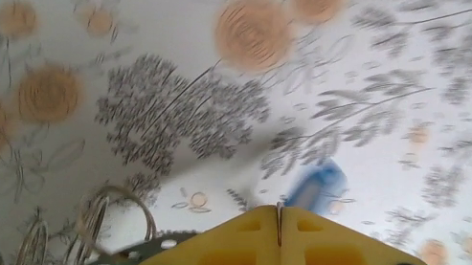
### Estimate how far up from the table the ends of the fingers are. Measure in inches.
4.1 inches

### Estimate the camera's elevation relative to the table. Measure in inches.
7.8 inches

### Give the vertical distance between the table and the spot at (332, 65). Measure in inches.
0.0 inches

